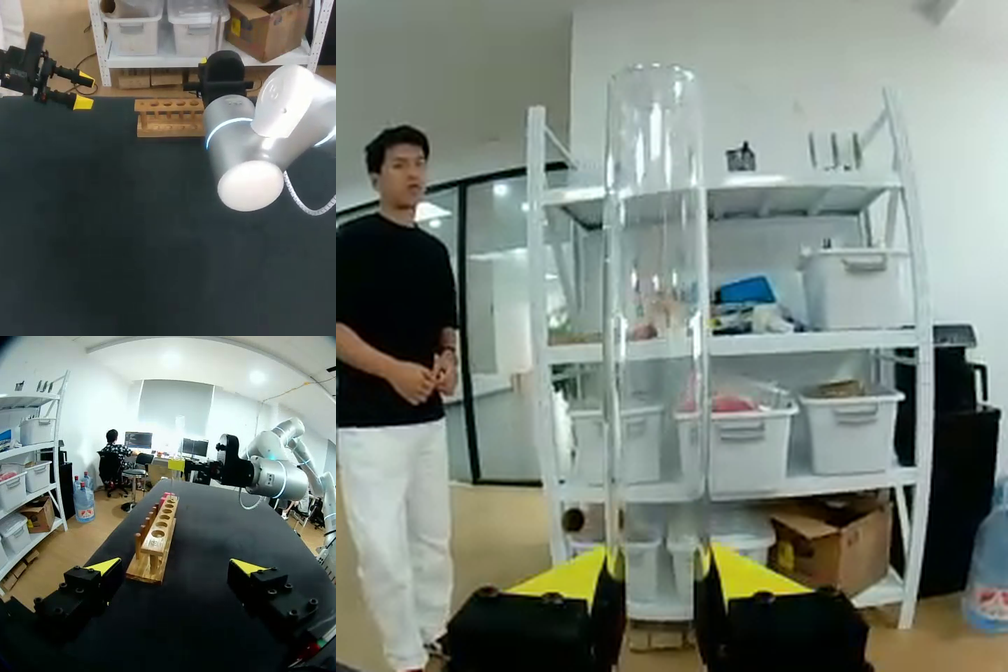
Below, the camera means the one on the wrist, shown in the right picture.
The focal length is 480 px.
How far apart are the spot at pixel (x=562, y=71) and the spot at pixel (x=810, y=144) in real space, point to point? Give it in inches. Roughly 69.9 inches in a straight line.
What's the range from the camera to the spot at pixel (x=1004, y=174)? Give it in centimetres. The camera is 165.7 centimetres from the spot at pixel (x=1004, y=174).
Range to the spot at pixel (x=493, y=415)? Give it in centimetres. 342.2 centimetres.
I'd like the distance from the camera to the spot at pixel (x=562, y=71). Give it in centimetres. It's roughly 246.6 centimetres from the lens.
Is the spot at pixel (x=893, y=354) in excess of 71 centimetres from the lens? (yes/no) Yes.
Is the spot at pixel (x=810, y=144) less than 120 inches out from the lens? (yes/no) Yes.
